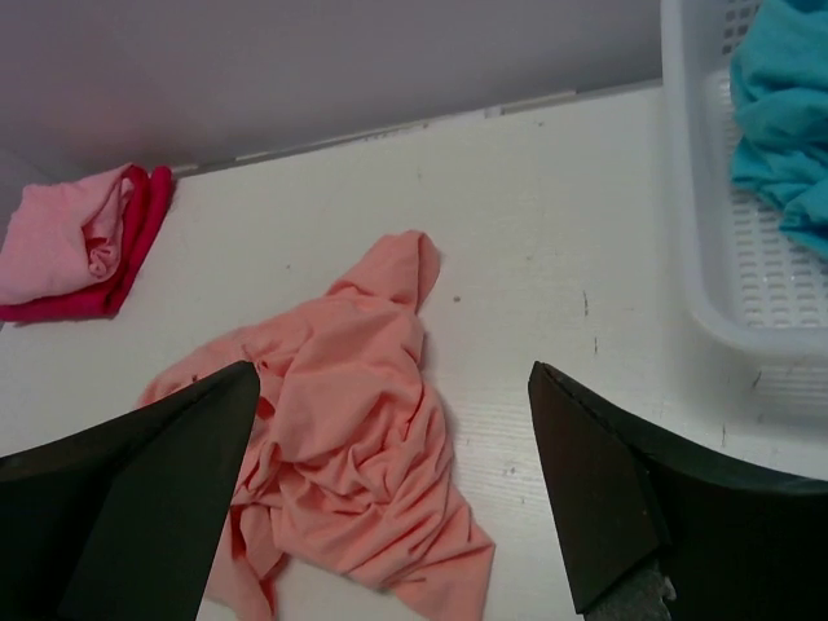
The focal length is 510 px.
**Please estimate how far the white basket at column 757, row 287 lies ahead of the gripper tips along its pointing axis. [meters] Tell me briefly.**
About 0.165 m along the axis.

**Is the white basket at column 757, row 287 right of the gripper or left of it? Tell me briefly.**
Easy: right.

